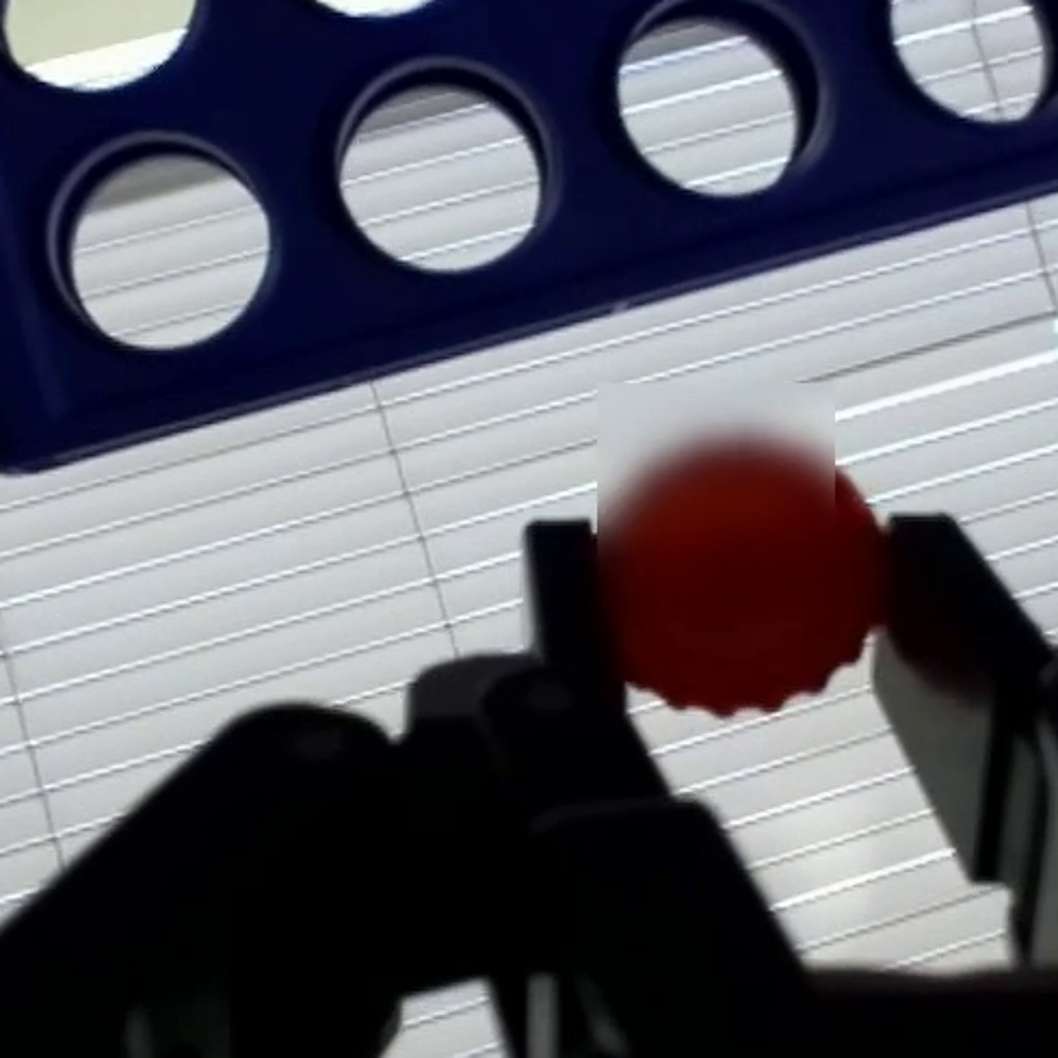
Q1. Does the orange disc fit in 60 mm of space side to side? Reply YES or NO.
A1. YES

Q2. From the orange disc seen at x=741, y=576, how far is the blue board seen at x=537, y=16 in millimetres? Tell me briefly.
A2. About 75 mm apart.

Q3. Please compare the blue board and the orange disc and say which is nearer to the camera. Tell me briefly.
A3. That would be the orange disc.

